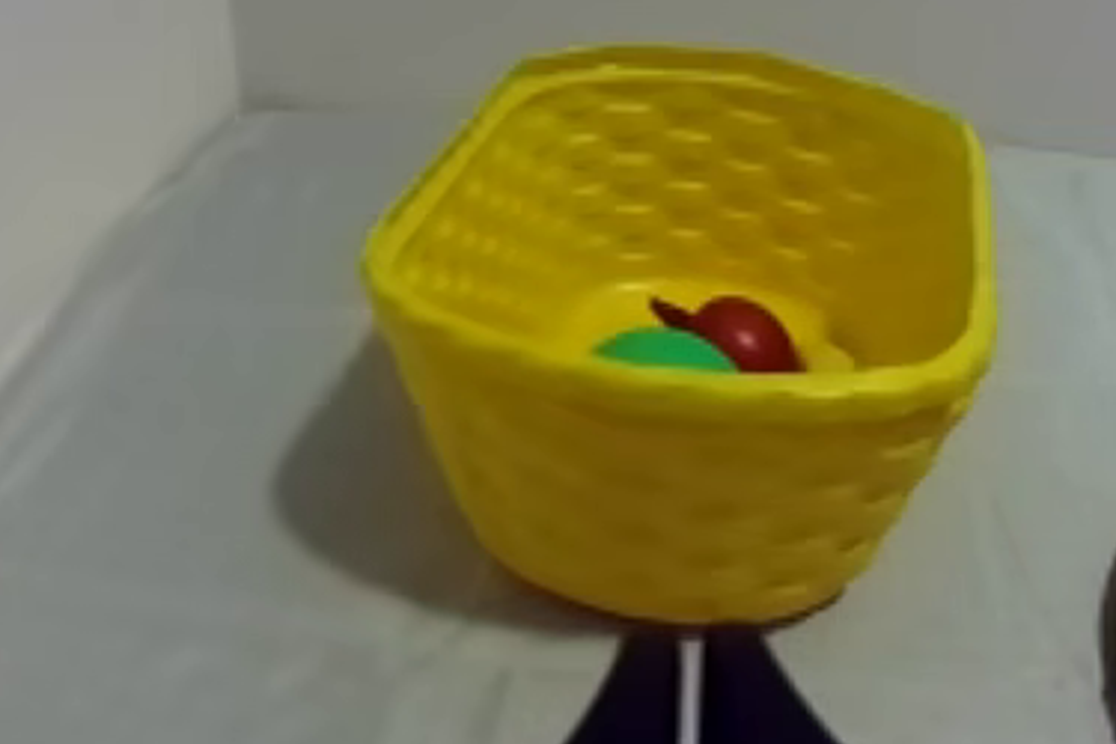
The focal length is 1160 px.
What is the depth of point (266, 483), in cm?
42.1
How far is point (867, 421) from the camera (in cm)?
30.6
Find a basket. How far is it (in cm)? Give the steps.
Position in the image: (688, 495)
Edges: (385, 334), (992, 334)
Size in pixels = 992 - 385 = 607 px
True size ≈ 17.1 cm
Depth = focal length · true size / size in pixels = 1160 · 17.1 / 607 = 32.7 cm
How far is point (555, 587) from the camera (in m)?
0.361
